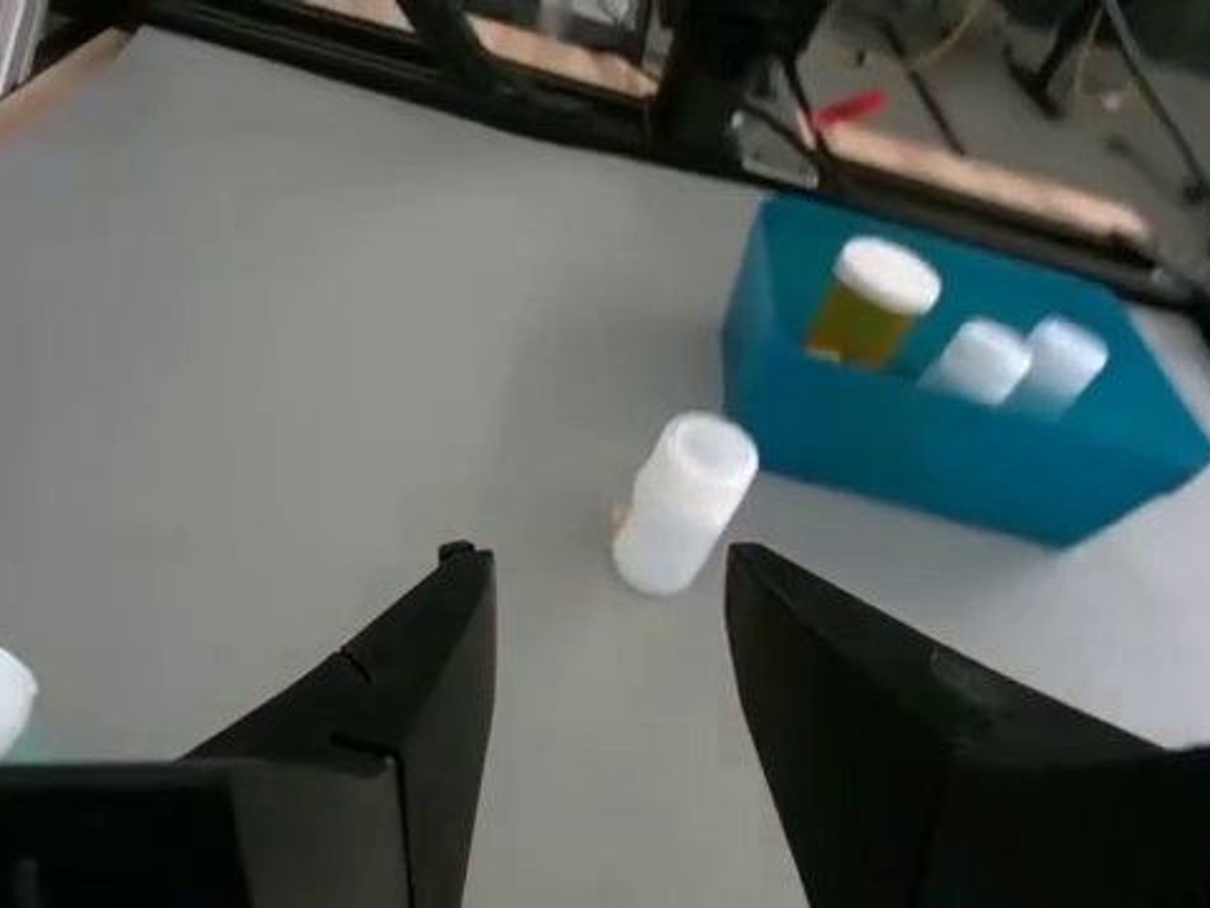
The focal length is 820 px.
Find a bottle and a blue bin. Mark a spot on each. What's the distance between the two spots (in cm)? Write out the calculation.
Bottle: pixel (694, 477), depth ≈ 25.4 cm
Blue bin: pixel (1029, 477), depth ≈ 34.1 cm
Offset in the image plane ≈ 15.5 cm
Depth offset = 34.1 − 25.4 = 8.7 cm
Distance = √(offset in the image plane² + depth offset²) = √(15.5² + 8.7²) = 17.8 cm
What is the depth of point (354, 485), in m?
0.300
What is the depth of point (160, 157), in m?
0.422
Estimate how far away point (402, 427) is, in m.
0.327
